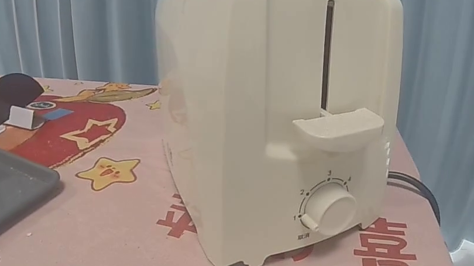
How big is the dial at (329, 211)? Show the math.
Physical size ~ 3.0 cm
Opposite edges: (320, 233), (341, 183)
Apparent size = sqrt((341 - 320)**2 + (233 - 183)**2) = 54 px
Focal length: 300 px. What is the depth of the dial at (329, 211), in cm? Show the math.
Depth = focal length * physical size / apparent size = 300 * 3.0 / 54 = 16.7 cm
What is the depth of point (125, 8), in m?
1.058
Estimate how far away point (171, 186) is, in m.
0.256
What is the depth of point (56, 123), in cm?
37.8
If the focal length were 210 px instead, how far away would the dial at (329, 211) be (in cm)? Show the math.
Depth = focal length * physical size / apparent size = 210 * 3.0 / 54 = 11.7 cm
